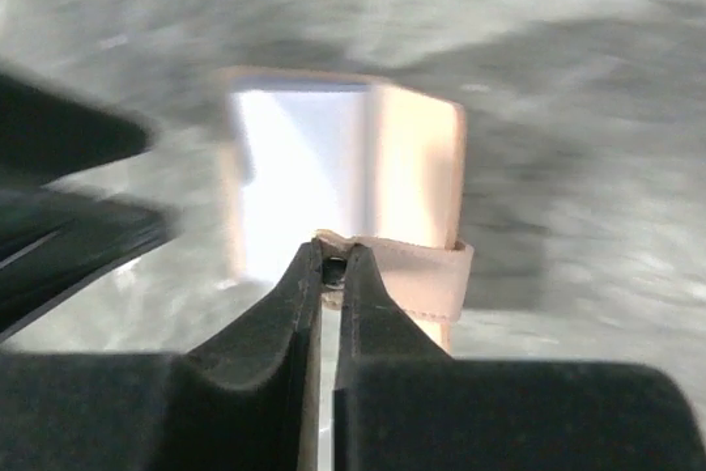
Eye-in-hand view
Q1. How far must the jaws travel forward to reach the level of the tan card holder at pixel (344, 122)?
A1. about 8.3 cm

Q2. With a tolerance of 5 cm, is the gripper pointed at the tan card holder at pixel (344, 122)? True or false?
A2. true

